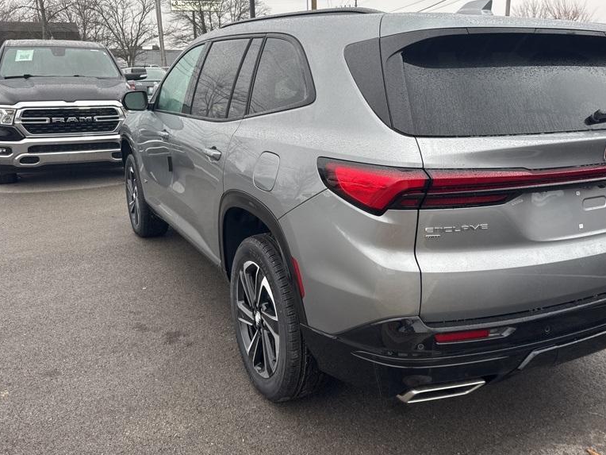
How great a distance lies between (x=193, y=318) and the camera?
156 inches

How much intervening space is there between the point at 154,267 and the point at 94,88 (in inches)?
173

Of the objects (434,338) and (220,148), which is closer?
(434,338)

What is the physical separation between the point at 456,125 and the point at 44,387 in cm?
248

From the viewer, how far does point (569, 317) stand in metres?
2.20

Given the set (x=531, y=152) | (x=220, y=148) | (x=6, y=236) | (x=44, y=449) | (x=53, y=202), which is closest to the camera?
(x=531, y=152)

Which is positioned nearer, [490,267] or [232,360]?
[490,267]

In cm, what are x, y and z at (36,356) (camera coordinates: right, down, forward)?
(-152, 74, 350)

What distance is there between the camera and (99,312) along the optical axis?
4.10 meters

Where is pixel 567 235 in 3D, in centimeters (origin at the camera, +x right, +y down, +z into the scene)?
(99, 3, 216)

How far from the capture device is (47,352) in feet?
11.6

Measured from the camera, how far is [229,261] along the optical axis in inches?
132

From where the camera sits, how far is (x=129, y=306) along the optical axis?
4200 mm

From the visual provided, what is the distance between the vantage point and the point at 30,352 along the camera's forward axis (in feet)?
11.6

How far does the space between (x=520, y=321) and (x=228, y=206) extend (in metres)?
1.57

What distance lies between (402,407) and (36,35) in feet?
159

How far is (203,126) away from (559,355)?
2324 millimetres

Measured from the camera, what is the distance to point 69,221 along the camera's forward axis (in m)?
6.53

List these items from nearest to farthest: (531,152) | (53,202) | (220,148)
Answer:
(531,152) → (220,148) → (53,202)

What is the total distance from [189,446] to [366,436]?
0.78 meters

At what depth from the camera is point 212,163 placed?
3.30 m

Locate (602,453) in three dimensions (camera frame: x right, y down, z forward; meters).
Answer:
(1.28, 0.97, 2.48)
